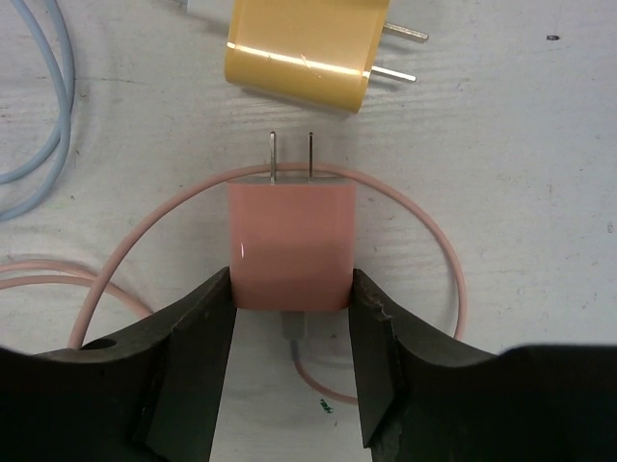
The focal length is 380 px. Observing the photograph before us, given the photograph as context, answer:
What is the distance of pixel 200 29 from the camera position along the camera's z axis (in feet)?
0.422

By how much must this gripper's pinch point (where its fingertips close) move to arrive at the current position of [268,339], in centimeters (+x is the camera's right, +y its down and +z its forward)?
(-1.1, 2.6, 0.9)

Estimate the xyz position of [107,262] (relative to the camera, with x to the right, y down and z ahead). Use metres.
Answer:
(-0.081, 0.010, 0.151)

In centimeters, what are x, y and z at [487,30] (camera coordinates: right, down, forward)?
(6.1, -7.1, 12.8)

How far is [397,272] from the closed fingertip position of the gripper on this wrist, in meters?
0.042

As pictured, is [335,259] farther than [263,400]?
No

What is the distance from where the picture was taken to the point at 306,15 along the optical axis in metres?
0.103

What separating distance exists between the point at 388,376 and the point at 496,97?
0.110 metres

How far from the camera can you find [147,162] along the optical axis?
0.140m

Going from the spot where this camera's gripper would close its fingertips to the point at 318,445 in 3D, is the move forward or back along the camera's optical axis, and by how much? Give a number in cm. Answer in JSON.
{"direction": "forward", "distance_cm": 2.2}

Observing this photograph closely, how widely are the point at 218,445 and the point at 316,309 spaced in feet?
0.315

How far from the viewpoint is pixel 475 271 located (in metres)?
0.149

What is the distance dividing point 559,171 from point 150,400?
0.152 meters

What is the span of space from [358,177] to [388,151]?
14 mm

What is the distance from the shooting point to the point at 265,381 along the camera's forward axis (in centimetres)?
16.3

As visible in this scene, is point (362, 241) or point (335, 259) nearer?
point (335, 259)

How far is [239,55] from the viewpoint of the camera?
0.106 meters

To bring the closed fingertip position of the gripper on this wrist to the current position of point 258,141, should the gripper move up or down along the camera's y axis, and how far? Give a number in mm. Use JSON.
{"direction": "up", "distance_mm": 52}

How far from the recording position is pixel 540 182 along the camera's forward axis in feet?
0.460

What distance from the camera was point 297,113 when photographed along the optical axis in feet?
0.444

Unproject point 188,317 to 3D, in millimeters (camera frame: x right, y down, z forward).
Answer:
(-30, 20, 94)

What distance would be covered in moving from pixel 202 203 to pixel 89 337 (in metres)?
0.079

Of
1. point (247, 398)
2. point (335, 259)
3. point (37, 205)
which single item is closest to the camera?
point (335, 259)

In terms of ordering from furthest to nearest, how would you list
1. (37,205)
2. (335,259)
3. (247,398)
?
(247,398)
(37,205)
(335,259)

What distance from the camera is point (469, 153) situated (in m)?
0.138

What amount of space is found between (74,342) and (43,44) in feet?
0.381

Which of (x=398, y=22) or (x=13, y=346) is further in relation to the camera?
(x=13, y=346)
